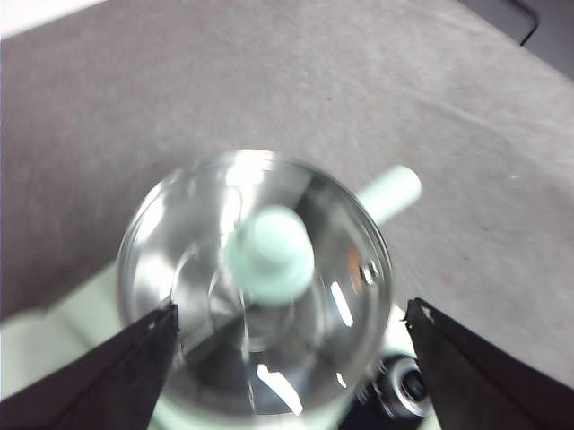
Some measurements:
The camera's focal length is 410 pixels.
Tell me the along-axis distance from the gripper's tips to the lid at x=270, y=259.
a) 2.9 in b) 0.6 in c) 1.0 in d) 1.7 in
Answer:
a
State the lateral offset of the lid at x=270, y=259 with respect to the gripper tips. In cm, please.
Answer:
1.2 cm left
